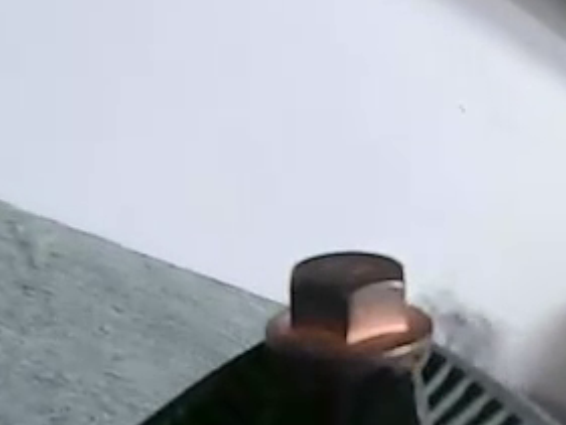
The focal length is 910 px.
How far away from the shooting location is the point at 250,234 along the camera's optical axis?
0.518 meters

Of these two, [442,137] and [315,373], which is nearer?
[315,373]

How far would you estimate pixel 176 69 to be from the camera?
0.458 m

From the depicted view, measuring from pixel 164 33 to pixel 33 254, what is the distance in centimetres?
12.2

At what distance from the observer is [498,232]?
0.573 m

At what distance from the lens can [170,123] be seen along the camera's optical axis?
0.471 meters

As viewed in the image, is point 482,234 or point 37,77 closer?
point 37,77

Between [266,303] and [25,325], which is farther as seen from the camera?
[266,303]

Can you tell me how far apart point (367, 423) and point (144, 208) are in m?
0.382

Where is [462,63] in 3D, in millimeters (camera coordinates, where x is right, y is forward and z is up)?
(101, 505, 84)

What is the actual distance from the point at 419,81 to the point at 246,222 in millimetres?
125

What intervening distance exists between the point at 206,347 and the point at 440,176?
18.1cm

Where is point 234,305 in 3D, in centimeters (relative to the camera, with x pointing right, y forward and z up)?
(-2.6, 50.6, -5.1)

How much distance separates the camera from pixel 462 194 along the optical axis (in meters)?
0.549

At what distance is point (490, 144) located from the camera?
538mm

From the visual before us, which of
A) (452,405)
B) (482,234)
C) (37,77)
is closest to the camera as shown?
(452,405)

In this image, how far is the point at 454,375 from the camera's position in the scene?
115mm

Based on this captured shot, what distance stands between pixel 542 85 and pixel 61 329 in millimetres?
307

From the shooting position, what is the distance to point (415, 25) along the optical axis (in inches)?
19.07

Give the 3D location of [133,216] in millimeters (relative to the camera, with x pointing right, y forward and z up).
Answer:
(-78, 491, -2)

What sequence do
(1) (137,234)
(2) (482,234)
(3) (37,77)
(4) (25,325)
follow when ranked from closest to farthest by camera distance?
(4) (25,325) → (3) (37,77) → (1) (137,234) → (2) (482,234)

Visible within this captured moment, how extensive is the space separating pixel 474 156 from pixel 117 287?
22.4cm

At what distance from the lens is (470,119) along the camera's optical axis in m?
0.525
